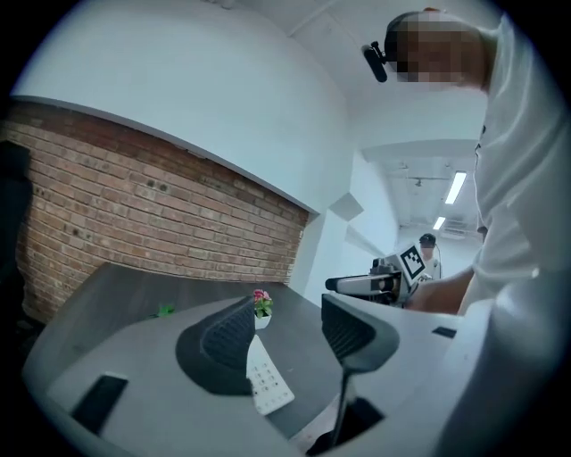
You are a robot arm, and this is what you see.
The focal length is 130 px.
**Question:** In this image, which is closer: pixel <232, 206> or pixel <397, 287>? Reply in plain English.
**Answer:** Of pixel <232, 206> and pixel <397, 287>, the camera is closer to pixel <397, 287>.

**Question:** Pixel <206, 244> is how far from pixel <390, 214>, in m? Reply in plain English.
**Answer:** distance from pixel <390, 214> to pixel <206, 244> is roughly 3.929 metres

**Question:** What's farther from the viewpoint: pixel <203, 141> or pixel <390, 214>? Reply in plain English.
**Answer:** Ranking pixel <203, 141> and pixel <390, 214> by depth, the farther comes out as pixel <390, 214>.

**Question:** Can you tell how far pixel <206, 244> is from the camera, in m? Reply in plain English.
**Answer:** The z-distance from the camera to pixel <206, 244> is 0.709 metres.

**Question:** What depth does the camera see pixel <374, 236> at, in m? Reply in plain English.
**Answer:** The range from the camera to pixel <374, 236> is 2.122 metres.

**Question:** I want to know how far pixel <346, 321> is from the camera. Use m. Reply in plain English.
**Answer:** Pixel <346, 321> sits 0.065 metres from the camera.

